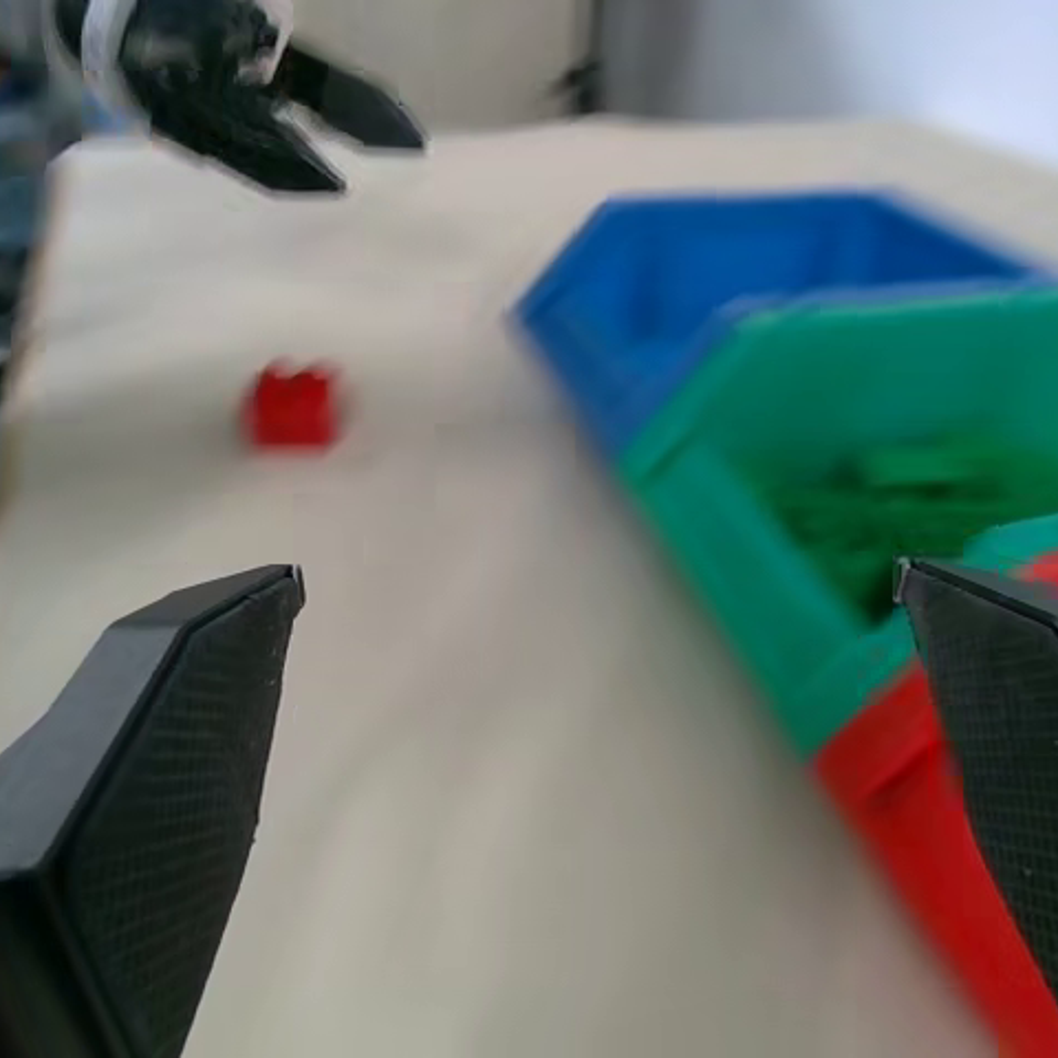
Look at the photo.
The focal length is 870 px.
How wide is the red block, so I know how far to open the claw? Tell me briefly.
The estimated width of the red block is 36 millimeters.
